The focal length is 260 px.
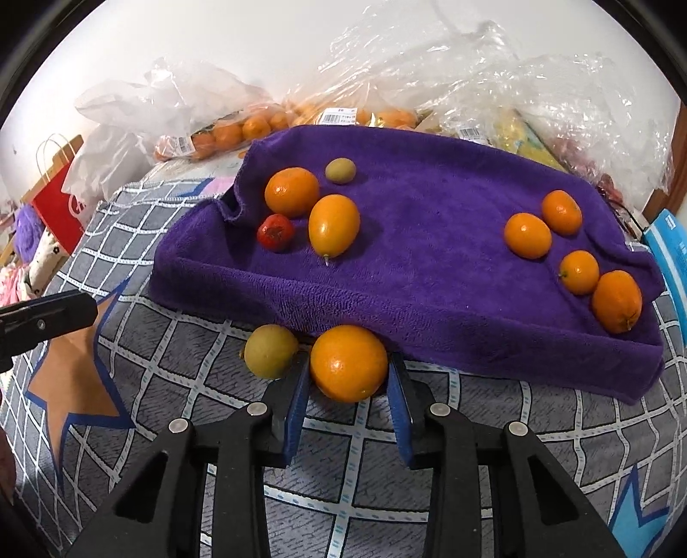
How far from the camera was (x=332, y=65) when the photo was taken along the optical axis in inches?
9.50

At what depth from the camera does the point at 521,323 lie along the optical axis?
0.097 meters

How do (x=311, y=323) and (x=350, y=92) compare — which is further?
(x=350, y=92)

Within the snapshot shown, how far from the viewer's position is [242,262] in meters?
0.163

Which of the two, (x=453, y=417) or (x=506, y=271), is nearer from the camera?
(x=453, y=417)

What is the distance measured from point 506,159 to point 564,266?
131 millimetres

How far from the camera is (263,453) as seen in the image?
6.4cm

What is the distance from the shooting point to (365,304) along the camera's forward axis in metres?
0.108

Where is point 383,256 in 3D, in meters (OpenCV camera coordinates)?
(0.022, -0.022, 0.163)

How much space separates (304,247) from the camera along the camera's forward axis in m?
0.172

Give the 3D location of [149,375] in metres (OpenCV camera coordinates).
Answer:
(-0.118, 0.050, 0.119)

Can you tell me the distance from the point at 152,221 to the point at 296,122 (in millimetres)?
221

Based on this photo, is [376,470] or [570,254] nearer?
[376,470]

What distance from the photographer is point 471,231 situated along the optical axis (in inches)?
7.00

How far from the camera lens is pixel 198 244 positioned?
13.9 cm

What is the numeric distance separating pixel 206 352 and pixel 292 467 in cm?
7.8

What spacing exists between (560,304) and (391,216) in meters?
0.138

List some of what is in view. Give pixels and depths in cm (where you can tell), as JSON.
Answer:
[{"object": "oval orange fruit", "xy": [334, 225], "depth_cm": 14.9}, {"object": "purple towel", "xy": [429, 300]}, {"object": "round orange", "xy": [349, 363], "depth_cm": 10.1}, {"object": "small red fruit", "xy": [275, 231], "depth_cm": 15.7}, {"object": "yellow-green fruit", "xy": [270, 351], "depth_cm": 11.2}]
